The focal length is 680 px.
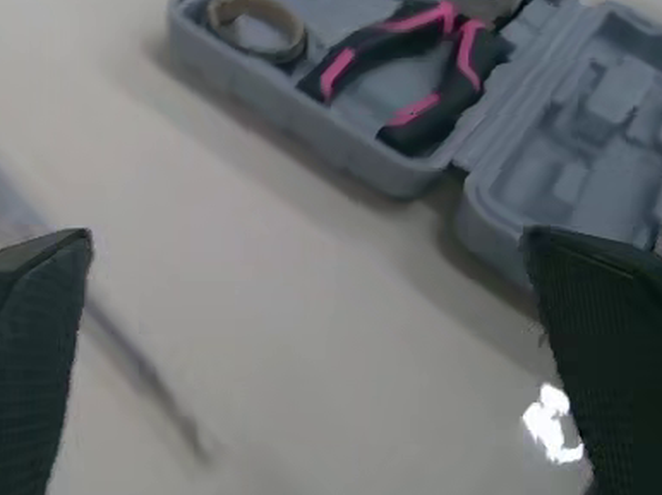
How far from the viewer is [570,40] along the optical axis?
0.318 metres

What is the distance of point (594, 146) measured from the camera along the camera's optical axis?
11.05 inches

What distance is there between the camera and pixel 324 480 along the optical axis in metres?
0.166

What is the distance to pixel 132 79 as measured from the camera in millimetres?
227

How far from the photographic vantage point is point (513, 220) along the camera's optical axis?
21.7 cm

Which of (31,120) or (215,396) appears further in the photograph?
(31,120)

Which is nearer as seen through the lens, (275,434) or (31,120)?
(275,434)

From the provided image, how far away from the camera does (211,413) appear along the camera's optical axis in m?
0.166

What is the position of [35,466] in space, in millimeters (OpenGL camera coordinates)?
(-33, -24, -73)

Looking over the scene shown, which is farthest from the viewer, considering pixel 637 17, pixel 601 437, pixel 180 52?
pixel 637 17

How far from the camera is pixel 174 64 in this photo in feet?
0.785

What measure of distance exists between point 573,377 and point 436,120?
0.533 ft

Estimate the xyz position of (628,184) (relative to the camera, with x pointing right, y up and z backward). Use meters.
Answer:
(0.114, 0.025, -0.273)

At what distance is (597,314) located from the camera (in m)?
0.086

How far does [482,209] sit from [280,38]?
10.2 cm

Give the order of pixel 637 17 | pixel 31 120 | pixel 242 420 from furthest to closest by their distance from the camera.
pixel 637 17, pixel 31 120, pixel 242 420

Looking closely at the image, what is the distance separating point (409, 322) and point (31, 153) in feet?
0.404

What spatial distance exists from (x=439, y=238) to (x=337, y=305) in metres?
0.049

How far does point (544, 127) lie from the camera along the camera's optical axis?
0.272 m

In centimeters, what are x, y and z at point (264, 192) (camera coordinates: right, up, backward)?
(-2.1, 1.7, -21.4)

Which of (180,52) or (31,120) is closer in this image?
(31,120)

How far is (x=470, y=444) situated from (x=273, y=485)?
0.182ft

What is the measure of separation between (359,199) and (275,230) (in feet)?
0.114
